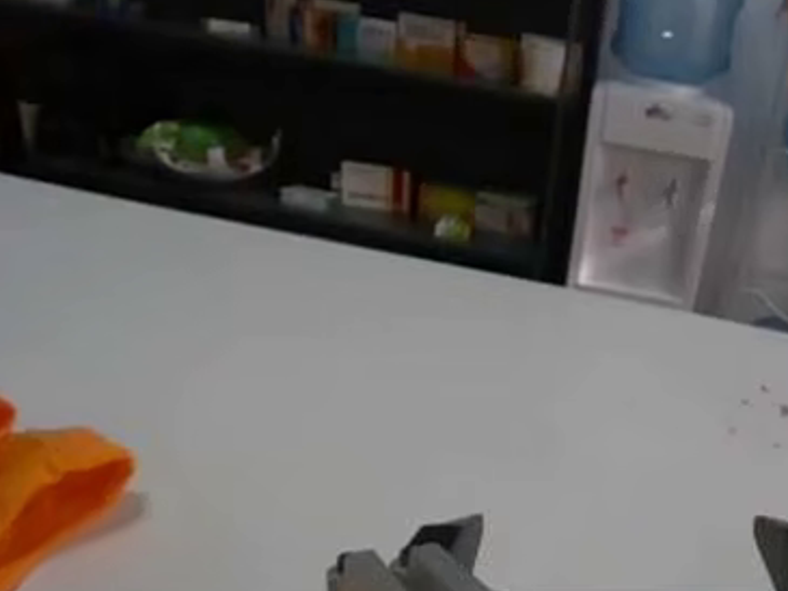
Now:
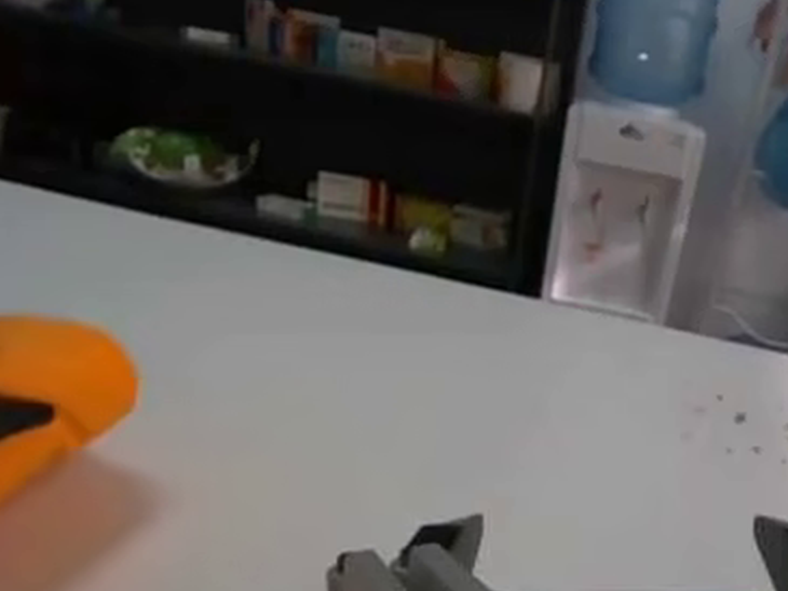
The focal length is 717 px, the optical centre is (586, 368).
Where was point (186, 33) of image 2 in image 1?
[207, 25]
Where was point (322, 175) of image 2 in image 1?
[346, 165]
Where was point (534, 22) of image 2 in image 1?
[557, 2]
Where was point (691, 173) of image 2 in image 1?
[719, 153]
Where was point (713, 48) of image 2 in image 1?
[739, 23]
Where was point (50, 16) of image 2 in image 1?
[74, 12]
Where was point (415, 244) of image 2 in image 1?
[440, 232]
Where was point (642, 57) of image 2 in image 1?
[666, 35]
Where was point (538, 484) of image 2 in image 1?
[583, 484]
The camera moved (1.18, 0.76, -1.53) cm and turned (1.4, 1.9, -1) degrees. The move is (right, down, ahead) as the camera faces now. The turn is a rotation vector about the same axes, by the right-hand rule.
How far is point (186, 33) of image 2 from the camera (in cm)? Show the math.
In image 1: (207, 25)
Lens distortion: small
Without the rotation = (207, 25) rotated by (-1.4, -1.9, 1) degrees = (187, 34)
Parallax in x = 187 - 186 = 1 px, too small to triangulate
Depth by eye ≈ 175.1 cm
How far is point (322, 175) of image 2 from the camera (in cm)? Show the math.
In image 1: (346, 165)
Lens distortion: small
Without the rotation = (346, 165) rotated by (-1.4, -1.9, 1) degrees = (324, 177)
Parallax in x = 324 - 322 = 2 px, too small to triangulate
Depth by eye ≈ 184.1 cm
